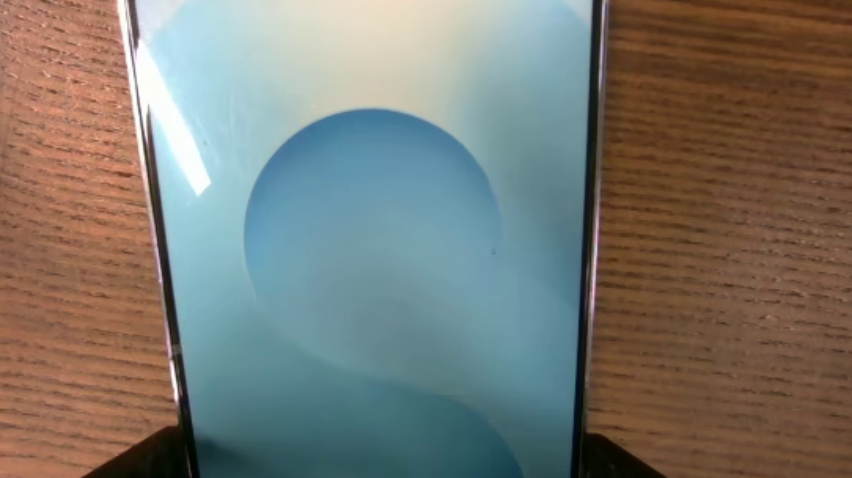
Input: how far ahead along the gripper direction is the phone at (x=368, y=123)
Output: Still 0.8 cm.
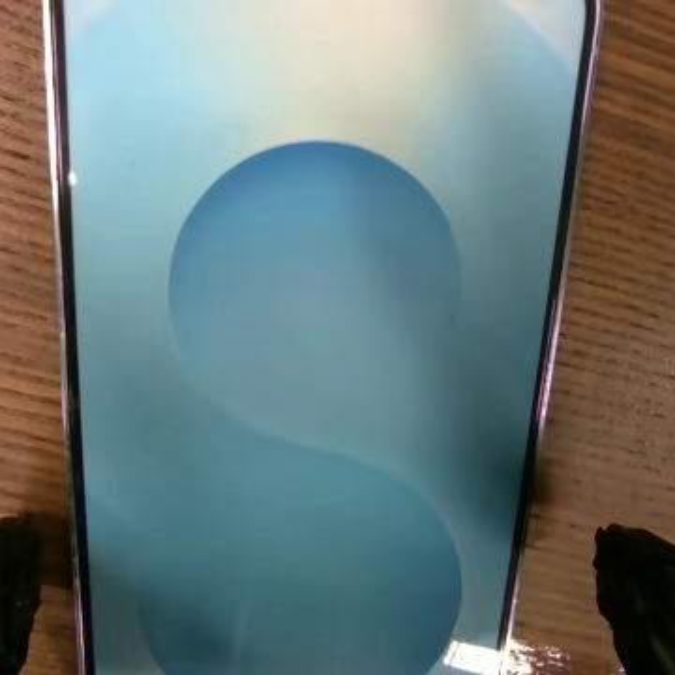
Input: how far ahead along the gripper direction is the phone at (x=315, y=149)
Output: Still 1.6 cm.
